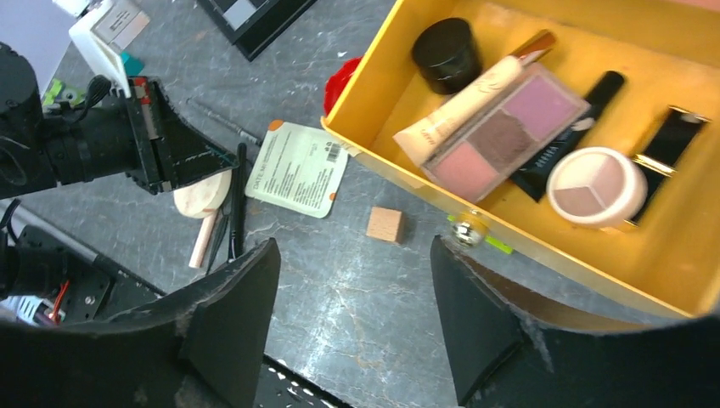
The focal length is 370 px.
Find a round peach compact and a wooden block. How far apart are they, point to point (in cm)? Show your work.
Round peach compact: pixel (596, 183), depth ~ 21.8 cm
Wooden block: pixel (385, 218), depth ~ 35.2 cm
Difference across the image ~ 11.9 cm
Depth difference = 35.2 - 21.8 = 13.4 cm
Distance = sqrt(difference across the image**2 + depth difference**2) = sqrt(11.9**2 + 13.4**2) = 17.9 cm
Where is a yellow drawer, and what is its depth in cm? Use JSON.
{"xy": [646, 38], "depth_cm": 24.0}
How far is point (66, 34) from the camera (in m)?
0.672
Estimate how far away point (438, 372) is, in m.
0.337
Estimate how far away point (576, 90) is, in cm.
25.7
